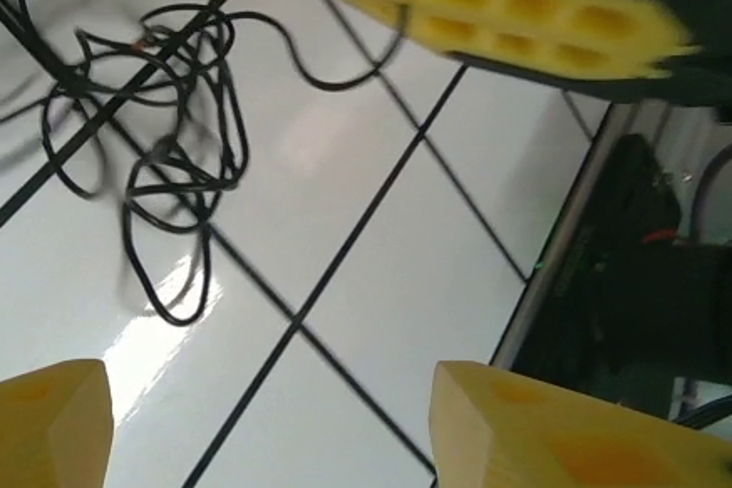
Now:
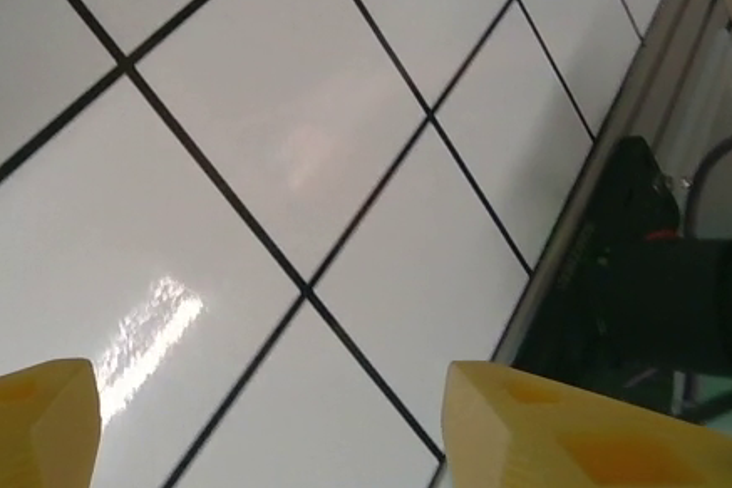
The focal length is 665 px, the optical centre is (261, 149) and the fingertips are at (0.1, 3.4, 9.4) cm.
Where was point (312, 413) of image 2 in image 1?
[308, 436]
